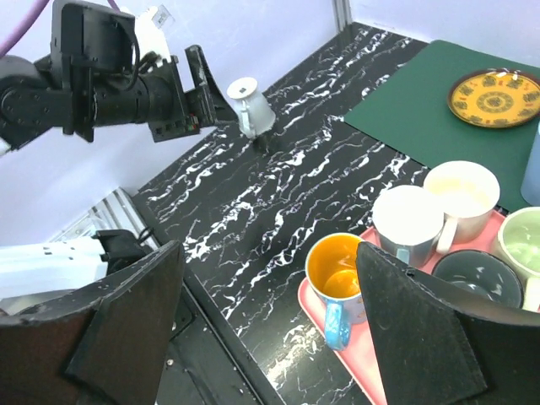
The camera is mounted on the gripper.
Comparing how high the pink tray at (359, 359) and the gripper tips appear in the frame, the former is lower.
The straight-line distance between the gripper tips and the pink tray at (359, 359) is 0.352 metres.
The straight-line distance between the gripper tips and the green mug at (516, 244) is 0.429 metres.
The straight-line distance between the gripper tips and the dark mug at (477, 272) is 0.352 metres.
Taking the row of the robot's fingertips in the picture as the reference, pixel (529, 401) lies below it.
